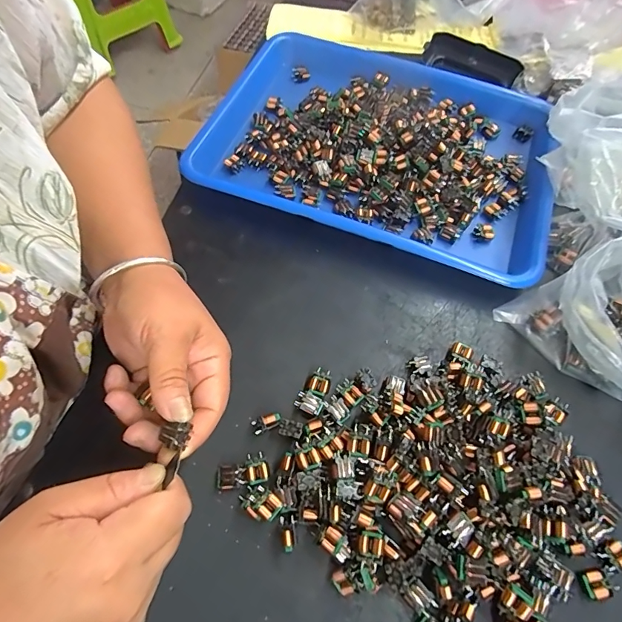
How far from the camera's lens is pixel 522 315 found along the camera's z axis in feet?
1.14

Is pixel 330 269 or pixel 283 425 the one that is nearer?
pixel 283 425

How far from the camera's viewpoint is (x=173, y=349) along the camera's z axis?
0.791 feet

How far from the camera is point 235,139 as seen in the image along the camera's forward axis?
1.370ft

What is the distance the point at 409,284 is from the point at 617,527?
22.2 centimetres

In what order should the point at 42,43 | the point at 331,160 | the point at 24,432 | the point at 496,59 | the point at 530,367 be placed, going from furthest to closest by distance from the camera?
1. the point at 496,59
2. the point at 331,160
3. the point at 530,367
4. the point at 42,43
5. the point at 24,432

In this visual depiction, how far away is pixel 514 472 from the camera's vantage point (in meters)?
0.27

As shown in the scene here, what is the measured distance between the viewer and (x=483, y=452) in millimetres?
260

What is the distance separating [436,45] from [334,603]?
56.3 cm

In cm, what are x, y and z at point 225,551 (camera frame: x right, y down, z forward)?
(-5.5, 15.4, 26.6)

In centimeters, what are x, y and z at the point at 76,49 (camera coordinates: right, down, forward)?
(-15.9, -17.8, 28.3)

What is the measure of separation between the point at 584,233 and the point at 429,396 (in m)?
0.21

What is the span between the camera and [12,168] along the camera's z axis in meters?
0.21

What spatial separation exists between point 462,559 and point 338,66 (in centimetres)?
47.7

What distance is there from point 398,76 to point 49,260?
0.40 metres

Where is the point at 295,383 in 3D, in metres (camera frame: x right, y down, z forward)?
(-0.012, 0.055, 0.317)

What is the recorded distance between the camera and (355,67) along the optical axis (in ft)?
1.53

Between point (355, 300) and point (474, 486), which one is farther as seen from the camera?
point (355, 300)

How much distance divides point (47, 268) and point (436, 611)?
305 millimetres

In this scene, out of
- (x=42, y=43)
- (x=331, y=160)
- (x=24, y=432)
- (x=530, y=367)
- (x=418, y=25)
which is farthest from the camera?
(x=418, y=25)

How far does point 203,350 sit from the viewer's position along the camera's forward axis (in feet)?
0.85

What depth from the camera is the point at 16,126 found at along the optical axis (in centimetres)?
20.8
